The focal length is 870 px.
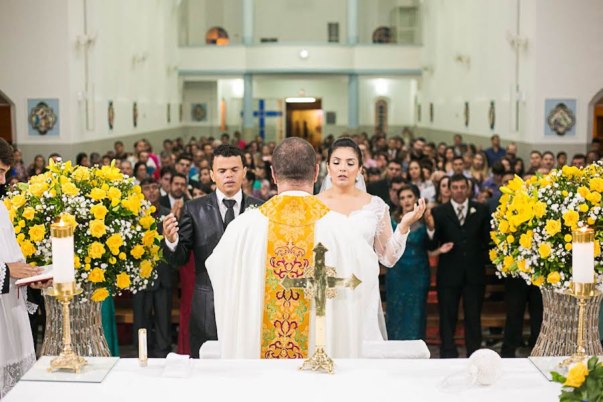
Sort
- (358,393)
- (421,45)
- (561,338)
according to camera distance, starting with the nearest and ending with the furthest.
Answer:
(358,393) < (561,338) < (421,45)

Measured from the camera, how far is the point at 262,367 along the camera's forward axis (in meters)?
3.72

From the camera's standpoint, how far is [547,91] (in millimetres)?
17328

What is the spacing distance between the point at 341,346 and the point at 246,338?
466mm

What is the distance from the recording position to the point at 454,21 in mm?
26016

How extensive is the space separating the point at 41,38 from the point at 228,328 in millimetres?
13816

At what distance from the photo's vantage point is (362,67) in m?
31.2

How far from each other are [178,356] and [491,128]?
18229 millimetres

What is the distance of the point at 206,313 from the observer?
5504mm

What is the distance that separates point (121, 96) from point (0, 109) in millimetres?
4858

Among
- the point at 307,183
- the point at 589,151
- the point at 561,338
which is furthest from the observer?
the point at 589,151

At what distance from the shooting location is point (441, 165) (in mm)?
14914

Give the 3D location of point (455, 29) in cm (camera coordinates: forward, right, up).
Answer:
(2589, 456, 510)

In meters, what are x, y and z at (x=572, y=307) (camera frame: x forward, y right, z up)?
(5.25, 1.63, -0.64)

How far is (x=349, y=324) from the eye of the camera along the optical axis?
4227 mm

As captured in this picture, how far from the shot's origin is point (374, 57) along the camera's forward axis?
3108 cm

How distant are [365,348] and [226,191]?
1.73 meters

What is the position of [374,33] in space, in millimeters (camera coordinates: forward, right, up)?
(35000, 2943, 6707)

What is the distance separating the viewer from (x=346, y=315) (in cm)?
423

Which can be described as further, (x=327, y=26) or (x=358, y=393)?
(x=327, y=26)

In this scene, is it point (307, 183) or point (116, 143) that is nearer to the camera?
point (307, 183)

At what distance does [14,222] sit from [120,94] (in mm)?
17261

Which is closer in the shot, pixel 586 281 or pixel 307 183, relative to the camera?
pixel 586 281
